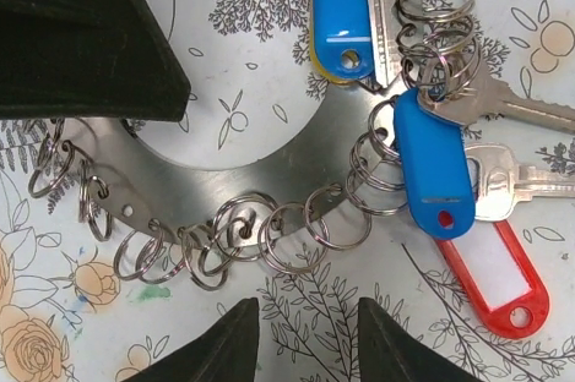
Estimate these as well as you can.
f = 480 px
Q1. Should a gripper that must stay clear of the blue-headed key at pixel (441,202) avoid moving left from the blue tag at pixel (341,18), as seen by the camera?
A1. no

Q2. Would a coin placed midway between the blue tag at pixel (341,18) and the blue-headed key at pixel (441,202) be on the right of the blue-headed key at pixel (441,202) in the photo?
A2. no

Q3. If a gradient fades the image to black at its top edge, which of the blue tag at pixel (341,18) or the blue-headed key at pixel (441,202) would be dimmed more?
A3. the blue tag

